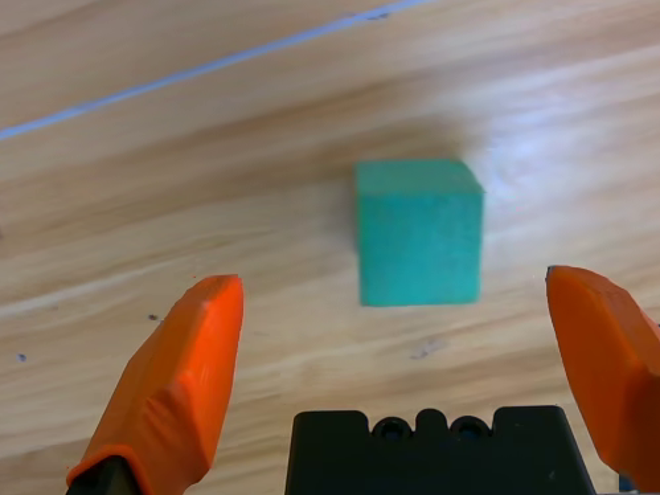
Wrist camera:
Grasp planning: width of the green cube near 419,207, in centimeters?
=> I'd put it at 3.9 centimeters.
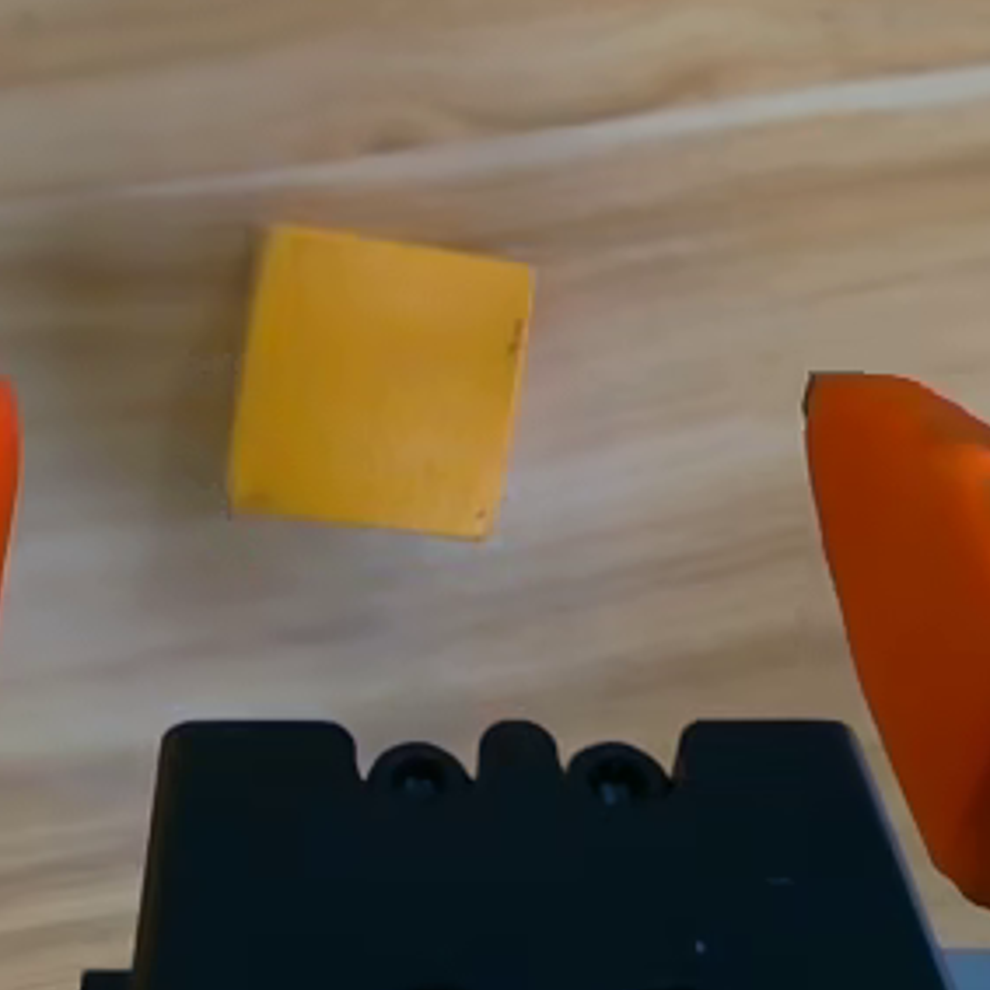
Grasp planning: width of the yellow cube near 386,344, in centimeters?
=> I'd put it at 3.9 centimeters.
